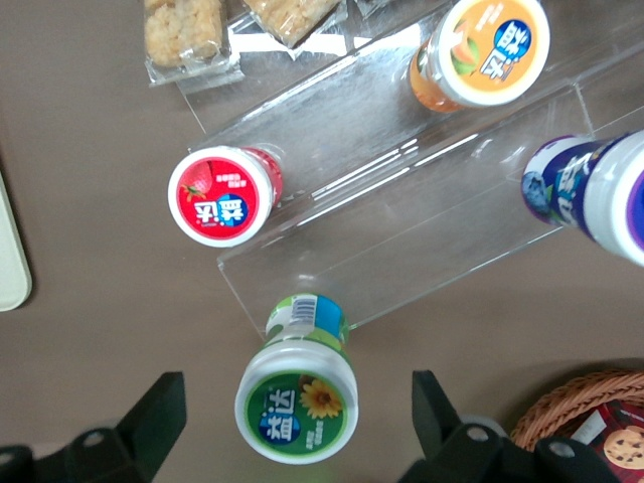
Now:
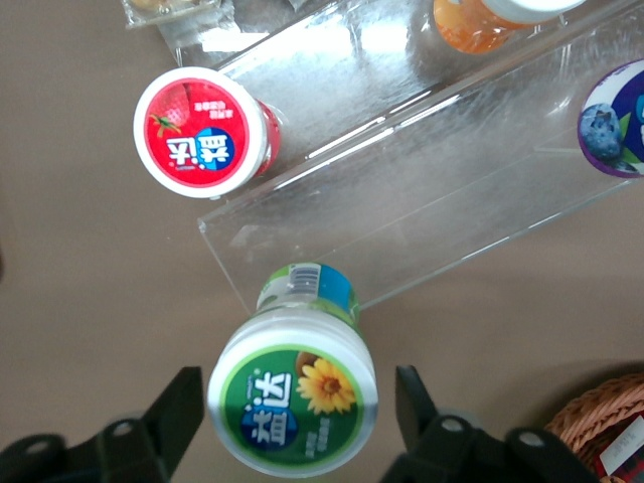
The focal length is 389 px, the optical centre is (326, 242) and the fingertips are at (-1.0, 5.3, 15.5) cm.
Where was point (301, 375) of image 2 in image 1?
[302, 390]
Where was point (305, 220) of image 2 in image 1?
[303, 258]
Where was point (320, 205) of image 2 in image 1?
[316, 247]
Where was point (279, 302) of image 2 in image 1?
[285, 332]
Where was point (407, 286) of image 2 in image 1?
[389, 309]
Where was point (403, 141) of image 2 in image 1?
[382, 197]
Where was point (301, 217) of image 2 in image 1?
[300, 256]
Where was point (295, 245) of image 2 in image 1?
[295, 277]
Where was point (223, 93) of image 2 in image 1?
[238, 167]
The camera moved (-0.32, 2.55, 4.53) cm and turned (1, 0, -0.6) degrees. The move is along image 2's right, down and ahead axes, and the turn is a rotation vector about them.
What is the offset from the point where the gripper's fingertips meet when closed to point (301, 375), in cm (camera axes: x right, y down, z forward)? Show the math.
Match in image 1: (302, 390)
Lens distortion: small
Corrected for the turn = (302, 390) rotated by (-1, 0, 0.6) degrees = (300, 398)
Disparity in y = 398 - 375 = 23 px
Pixels from centre = 398 - 242 = 156 px
Depth = (focal length * move down - pixels from centre * move ahead) / disparity = (389 * 2.55 - 156 * 4.53) / 23 = (991.95 - 706.68) / 23 = 285.27 / 23 = 12.4 cm
Right of the camera = (x - centre x) * depth / focal length = (301 - 326) * 12.4 / 389 = -0.8 cm
Down from the camera = (y - centre y) * depth / focal length = (375 - 242) * 12.4 / 389 = 4.2 cm
From the fingertips = (right, down, depth) - fingertips = (-0.8, 4.2, 12.4) - (-1.0, 5.3, 15.5) = (0.2, -1.1, -3.1) cm
Would the fingertips close on that exact spot? maybe
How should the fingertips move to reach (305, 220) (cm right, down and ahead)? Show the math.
Match in image 1: (303, 258)
Lens distortion: small
Corrected for the turn = (303, 258) rotated by (-1, 0, 0.6) degrees = (303, 265)
Disparity in y = 265 - 220 = 45 px
Pixels from centre = 265 - 242 = 23 px
Depth = (focal length * move down - pixels from centre * move ahead) / disparity = (389 * 2.55 - 23 * 4.53) / 45 = (991.95 - 104.19) / 45 = 887.76 / 45 = 19.7 cm
Right of the camera = (x - centre x) * depth / focal length = (305 - 326) * 19.7 / 389 = -1.1 cm
Down from the camera = (y - centre y) * depth / focal length = (220 - 242) * 19.7 / 389 = -1.1 cm
From the fingertips = (right, down, depth) - fingertips = (-1.1, -1.1, 19.7) - (-1.0, 5.3, 15.5) = (-0.1, -6.4, 4.2) cm
Would the fingertips close on that exact spot? no
